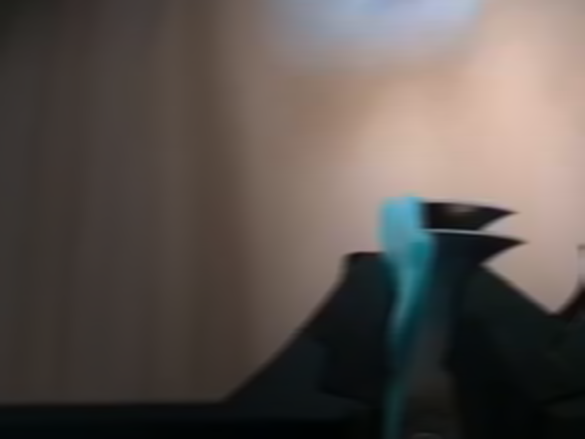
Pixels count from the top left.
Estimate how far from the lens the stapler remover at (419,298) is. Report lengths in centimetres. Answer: Approx. 9.0 centimetres.
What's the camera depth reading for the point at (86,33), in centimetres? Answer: Approx. 38.6 centimetres.
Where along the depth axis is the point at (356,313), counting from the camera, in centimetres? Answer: Approx. 8.1 centimetres.
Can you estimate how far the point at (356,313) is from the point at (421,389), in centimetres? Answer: Approx. 2.8 centimetres.
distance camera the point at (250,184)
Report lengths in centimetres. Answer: Approx. 33.2 centimetres.
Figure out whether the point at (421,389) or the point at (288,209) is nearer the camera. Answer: The point at (421,389).
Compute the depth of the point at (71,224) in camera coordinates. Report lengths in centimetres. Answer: Approx. 33.3 centimetres.
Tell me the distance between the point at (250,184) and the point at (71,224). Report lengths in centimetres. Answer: Approx. 9.5 centimetres.
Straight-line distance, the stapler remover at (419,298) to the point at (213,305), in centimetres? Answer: Approx. 22.7 centimetres.
